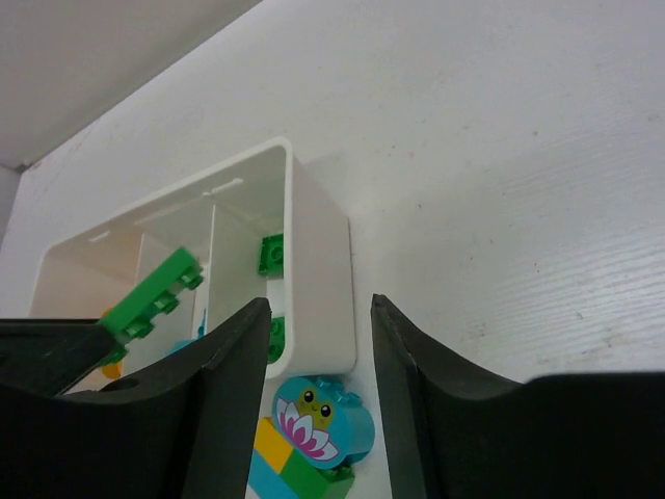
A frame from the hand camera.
Input: Where would you grab the small green lego at pixel (x=151, y=298), its left or right side, to pull it in toward the middle of the image?
Output: right
Input: Discarding the one that sits higher in the picture, which of the yellow brick at pixel (x=273, y=447) or the small green lego at pixel (x=151, y=298) is kept?
Output: the yellow brick
Input: Suppose a check flags an error unless the small green lego at pixel (x=151, y=298) sits right of the gripper from the camera's view. Would the check pass?
Output: no
